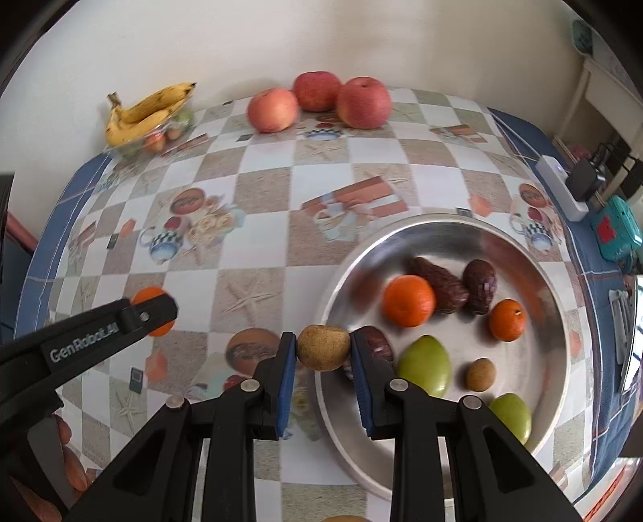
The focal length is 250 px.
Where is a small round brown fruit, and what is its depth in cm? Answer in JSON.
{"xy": [481, 374], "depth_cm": 14.9}
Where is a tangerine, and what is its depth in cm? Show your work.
Position in the image: (409, 298)
Endpoints: (408, 274), (408, 327)
Size in pixels = 327 - 274 = 53 px
True size ≈ 3.9 cm
Distance from the camera = focal length × true size / size in pixels = 250 × 3.9 / 53 = 18.4 cm
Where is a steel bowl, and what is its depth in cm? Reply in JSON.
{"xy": [362, 274], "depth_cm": 19.2}
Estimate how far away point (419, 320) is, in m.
0.169
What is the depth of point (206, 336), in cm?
20.1
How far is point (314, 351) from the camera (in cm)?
11.2
